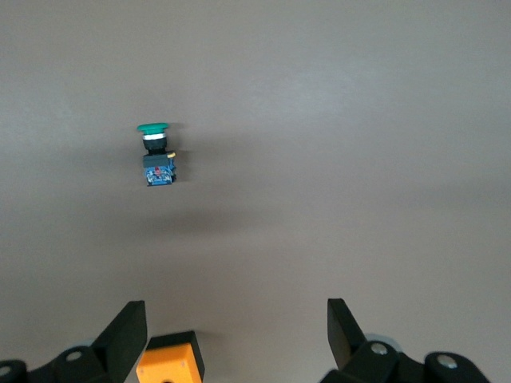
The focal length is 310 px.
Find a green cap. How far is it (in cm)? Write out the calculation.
Position in the image: (156, 128)
Endpoints: (139, 130), (167, 127)
Size in the image = √((167 − 139)² + (130 − 127)²) = 28 px
Actual size ≈ 3.4 cm
Distance from the camera = focal length × actual size ÷ size in the image = 310 × 3.4 ÷ 28 = 37.6 cm
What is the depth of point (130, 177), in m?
0.424
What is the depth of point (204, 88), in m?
0.398
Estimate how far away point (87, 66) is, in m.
0.390
